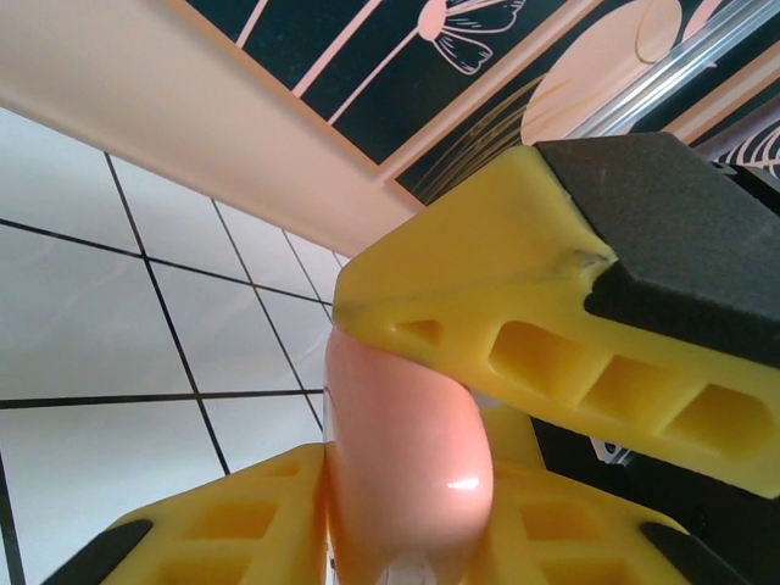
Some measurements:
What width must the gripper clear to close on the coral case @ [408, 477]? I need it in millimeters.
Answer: 22 millimeters.
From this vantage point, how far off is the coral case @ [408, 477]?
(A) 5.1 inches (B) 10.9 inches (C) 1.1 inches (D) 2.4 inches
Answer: D
